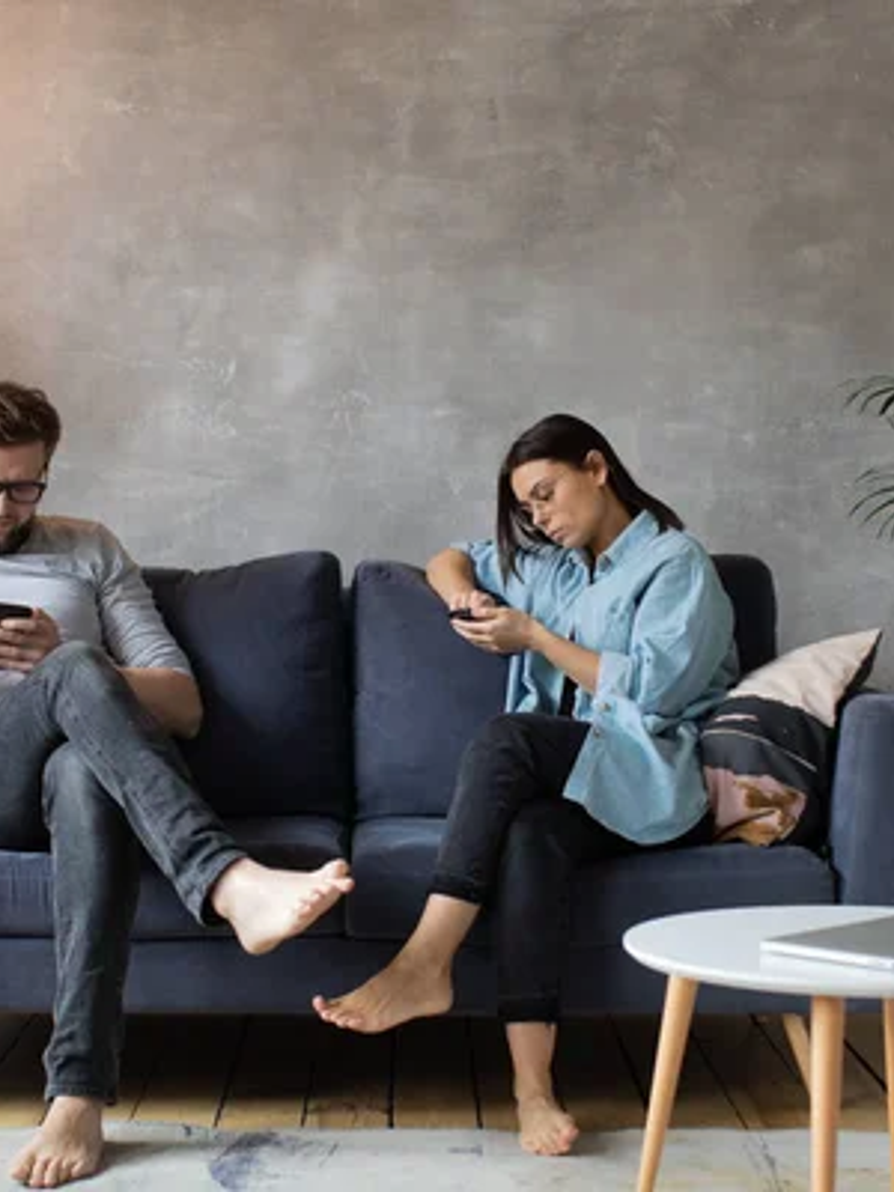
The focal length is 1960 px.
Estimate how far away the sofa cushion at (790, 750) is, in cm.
312.1
